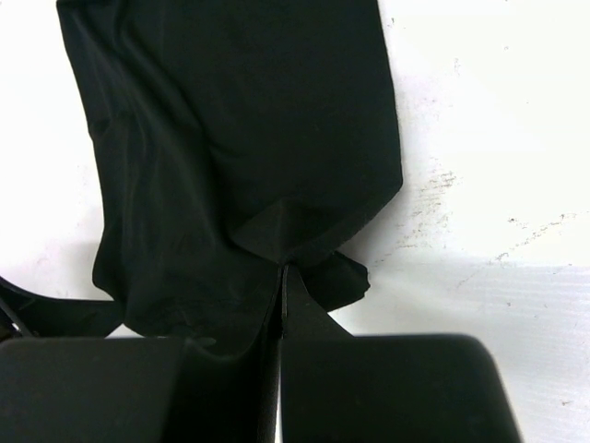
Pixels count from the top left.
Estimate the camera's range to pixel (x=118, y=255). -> 37.0 centimeters or so.
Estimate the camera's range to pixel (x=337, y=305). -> 21.6 centimeters or so.
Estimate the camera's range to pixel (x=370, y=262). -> 21.8 centimeters or so.
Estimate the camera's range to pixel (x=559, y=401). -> 16.6 centimeters or so.
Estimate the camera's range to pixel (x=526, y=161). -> 17.0 centimeters or so.
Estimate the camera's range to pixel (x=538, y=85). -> 16.6 centimeters or so.
